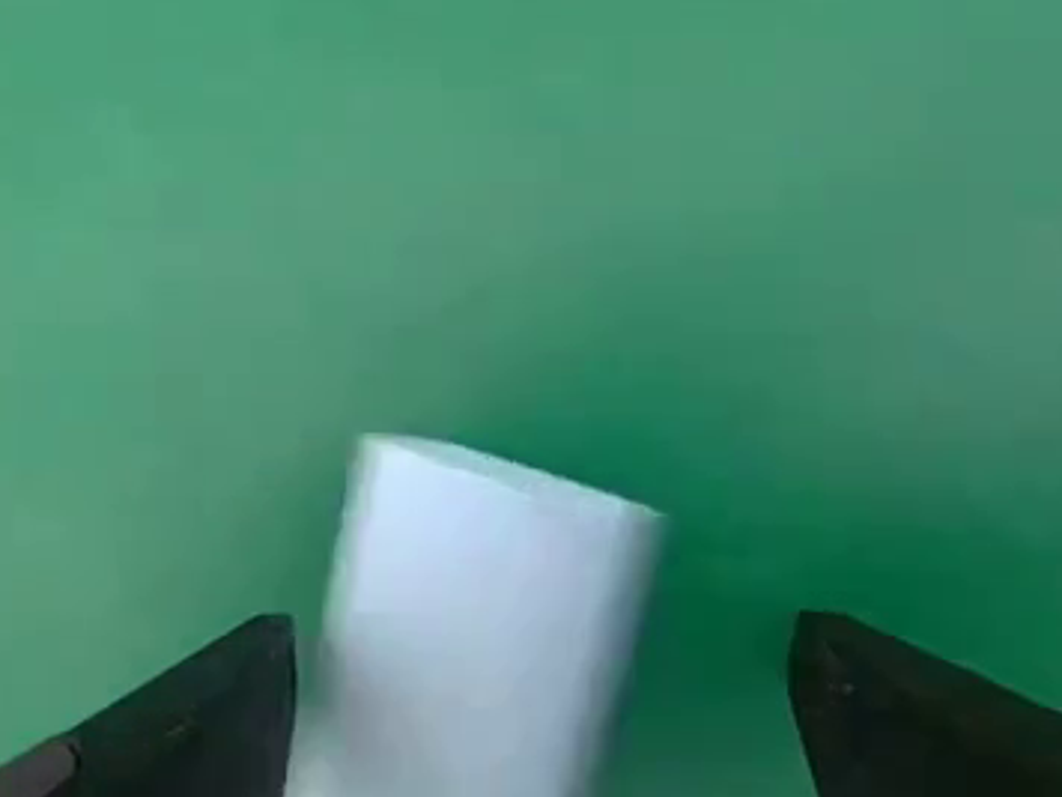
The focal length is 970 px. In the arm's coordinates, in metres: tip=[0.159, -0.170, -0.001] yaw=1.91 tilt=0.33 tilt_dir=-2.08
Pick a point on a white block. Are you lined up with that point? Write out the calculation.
White block: pixel (472, 676)
Spot straight below the gripper: (539, 651)
Error right in the image ≈ -0.005 m
Error up in the image ≈ 0.001 m
Image right, in the arm's axes = (cos(yaw), sin(yaw)) = (cos(1.91), sin(1.91)) = (-0.333, 0.943)
Image up, in the arm's axes = (-sin(yaw), cos(yaw)) = (-0.943, -0.333)
Move = error right × image right + error up × image up = -0.005 × (-0.333, 0.943) + 0.001 × (-0.943, -0.333) = (0.001, -0.005) m
Goal = tip + move = (0.159, -0.170) + (0.001, -0.005) = (0.160, -0.175) m
Distance to move = √(0.001² + (-0.005)²) = 0.005 m
Lined up (within 0.02 m)? 0.005 < 0.02, so yes
